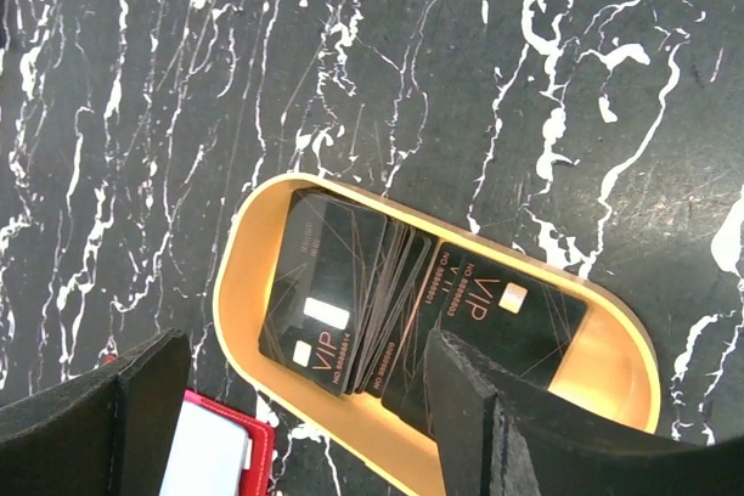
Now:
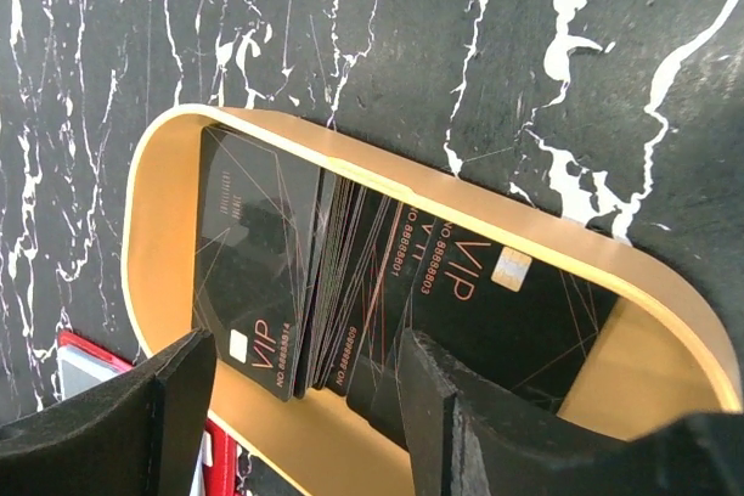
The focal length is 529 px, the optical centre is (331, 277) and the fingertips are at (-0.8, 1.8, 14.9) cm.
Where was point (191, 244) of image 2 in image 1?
[269, 276]
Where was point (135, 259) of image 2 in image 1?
[225, 284]
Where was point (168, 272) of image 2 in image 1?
[247, 297]
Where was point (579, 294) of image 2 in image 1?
[558, 314]
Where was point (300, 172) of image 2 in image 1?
[370, 223]
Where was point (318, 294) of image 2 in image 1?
[373, 312]
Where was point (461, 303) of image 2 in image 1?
[476, 322]
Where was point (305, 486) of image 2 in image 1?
[359, 452]
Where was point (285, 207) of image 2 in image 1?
[355, 247]
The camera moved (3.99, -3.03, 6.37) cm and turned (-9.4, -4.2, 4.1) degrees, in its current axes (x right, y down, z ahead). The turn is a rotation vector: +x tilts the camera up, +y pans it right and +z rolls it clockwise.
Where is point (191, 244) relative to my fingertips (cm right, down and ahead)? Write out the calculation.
In image 1: (269, 276)
Lens distortion: small
Corrected for the turn = (269, 276) rotated by (9.4, 4.2, -4.1) degrees = (304, 192)
Shift in x = 304 - 191 = 113 px
Pixels from centre = 304 - 331 = -27 px
Depth = (focal length × move right - pixels from centre × move ahead) / shift = (529 × 3.99 - (-27) × 6.37) / 113 = (2110.71 - (-171.99)) / 113 = 2282.7 / 113 = 20.2 cm
Right of the camera = (x - centre x) × depth / focal length = (191 - 331) × 20.2 / 529 = -5.3 cm
Down from the camera = (y - centre y) × depth / focal length = (244 - 277) × 20.2 / 529 = -1.3 cm
Offset = (right, down, depth) - fingertips = (-5.3, -1.3, 20.2) - (-0.8, 1.8, 14.9) = (-4.5, -3.1, 5.3) cm
Between the fingers? no
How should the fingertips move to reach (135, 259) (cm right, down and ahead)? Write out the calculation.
In image 1: (225, 284)
Lens distortion: small
Corrected for the turn = (225, 284) rotated by (9.4, 4.2, -4.1) degrees = (262, 203)
Shift in x = 262 - 135 = 127 px
Pixels from centre = 262 - 331 = -69 px
Depth = (focal length × move right - pixels from centre × move ahead) / shift = (529 × 3.99 - (-69) × 6.37) / 127 = (2110.71 - (-439.53)) / 127 = 2550.24 / 127 = 20.1 cm
Right of the camera = (x - centre x) × depth / focal length = (135 - 331) × 20.1 / 529 = -7.4 cm
Down from the camera = (y - centre y) × depth / focal length = (259 - 277) × 20.1 / 529 = -0.7 cm
Offset = (right, down, depth) - fingertips = (-7.4, -0.7, 20.1) - (-0.8, 1.8, 14.9) = (-6.6, -2.5, 5.2) cm
Between the fingers? no
